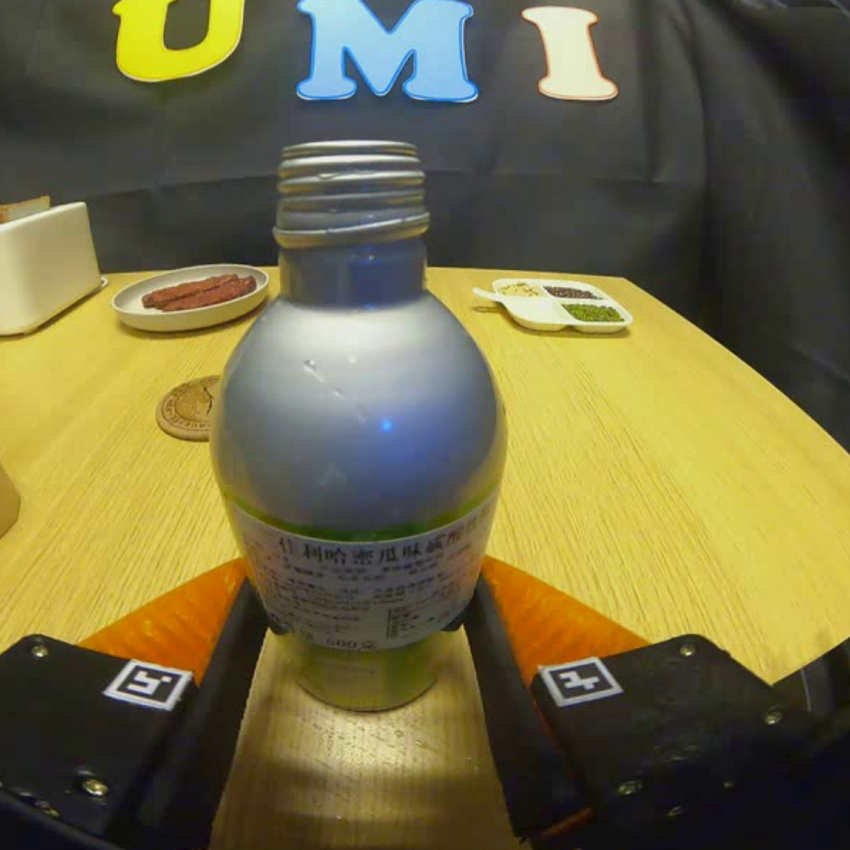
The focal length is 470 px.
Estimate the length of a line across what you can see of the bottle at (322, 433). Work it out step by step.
True size ≈ 5.6 cm
Edge pixels: (215, 469), (490, 377)
Size in pixels = sqrt((490 - 215)^2 + (469 - 377)^2) = 290 px
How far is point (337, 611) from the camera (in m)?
0.091
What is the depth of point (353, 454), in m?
0.074
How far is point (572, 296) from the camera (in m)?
0.508
